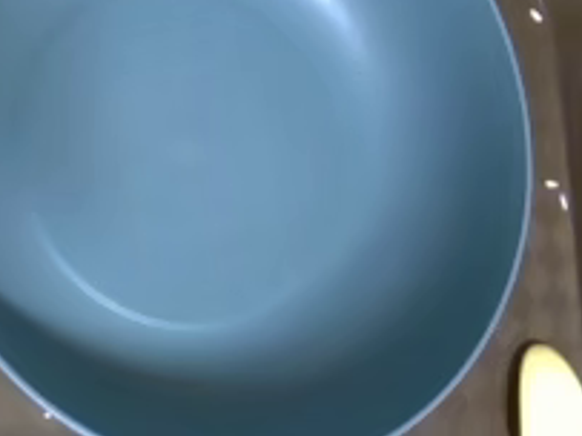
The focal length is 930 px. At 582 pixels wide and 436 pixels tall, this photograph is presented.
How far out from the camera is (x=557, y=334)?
37.9 centimetres

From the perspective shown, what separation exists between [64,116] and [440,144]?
12.7 cm

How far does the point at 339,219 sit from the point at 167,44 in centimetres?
8.5

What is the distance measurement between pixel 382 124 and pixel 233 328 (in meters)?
0.090

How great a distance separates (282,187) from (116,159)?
0.061 meters

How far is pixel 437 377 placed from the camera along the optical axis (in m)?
0.287

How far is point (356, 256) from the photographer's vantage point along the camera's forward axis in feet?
1.077

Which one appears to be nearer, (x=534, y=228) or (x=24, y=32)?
(x=24, y=32)

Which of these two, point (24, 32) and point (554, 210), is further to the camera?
point (554, 210)

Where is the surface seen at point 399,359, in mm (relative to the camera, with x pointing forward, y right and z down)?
(299, 32, 44)

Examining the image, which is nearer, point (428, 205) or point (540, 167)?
point (428, 205)

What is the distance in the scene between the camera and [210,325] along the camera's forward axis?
303mm

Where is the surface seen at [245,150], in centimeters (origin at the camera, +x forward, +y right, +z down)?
(31.9, -1.7, -2.3)

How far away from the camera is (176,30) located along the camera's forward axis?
1.020 ft

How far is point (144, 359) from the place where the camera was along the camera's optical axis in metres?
0.287

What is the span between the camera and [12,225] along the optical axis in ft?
0.891

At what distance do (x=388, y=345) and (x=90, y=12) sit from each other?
0.143 metres

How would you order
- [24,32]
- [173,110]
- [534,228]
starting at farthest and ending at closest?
[534,228] → [173,110] → [24,32]

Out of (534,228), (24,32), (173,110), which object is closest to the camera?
(24,32)

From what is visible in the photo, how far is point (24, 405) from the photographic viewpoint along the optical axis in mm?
269

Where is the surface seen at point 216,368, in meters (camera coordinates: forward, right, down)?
(0.297, -0.025, 0.048)

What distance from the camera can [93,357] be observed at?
0.905 feet

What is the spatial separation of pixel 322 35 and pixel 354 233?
7.0 cm
